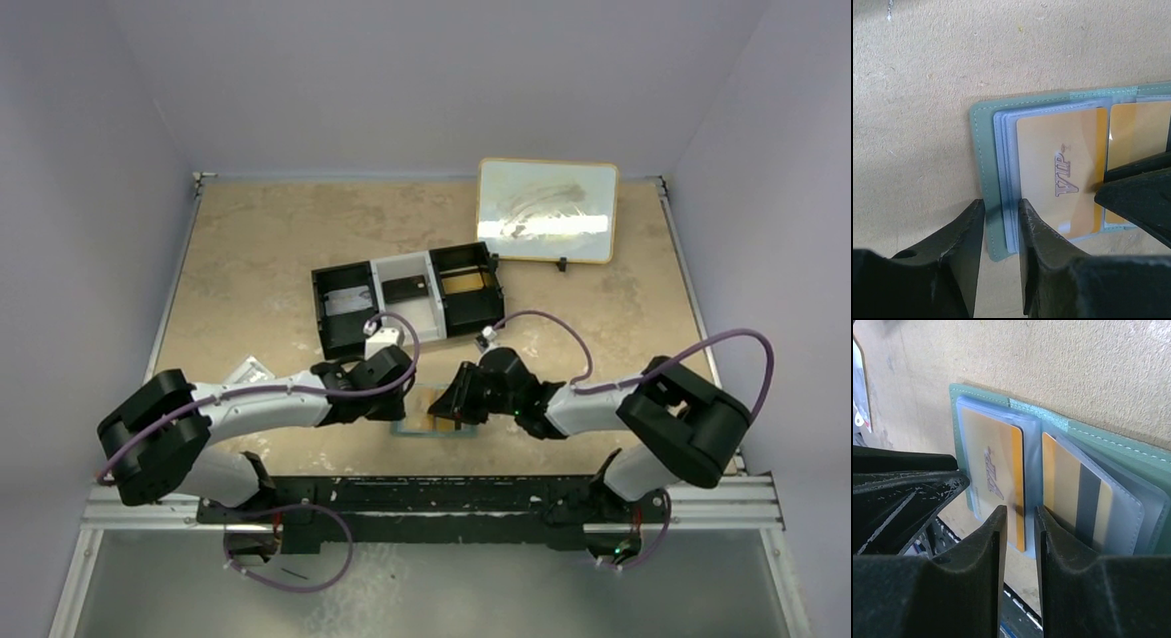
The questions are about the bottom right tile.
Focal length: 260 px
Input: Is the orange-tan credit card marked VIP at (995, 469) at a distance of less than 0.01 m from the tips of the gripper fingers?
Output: No.
